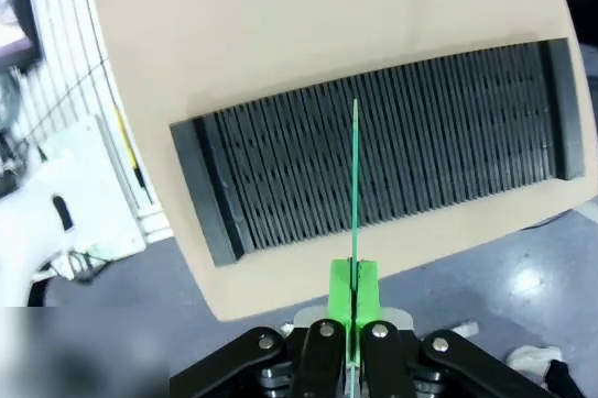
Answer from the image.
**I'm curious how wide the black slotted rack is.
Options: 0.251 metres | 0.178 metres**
0.178 metres

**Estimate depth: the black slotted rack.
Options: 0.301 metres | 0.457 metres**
0.457 metres

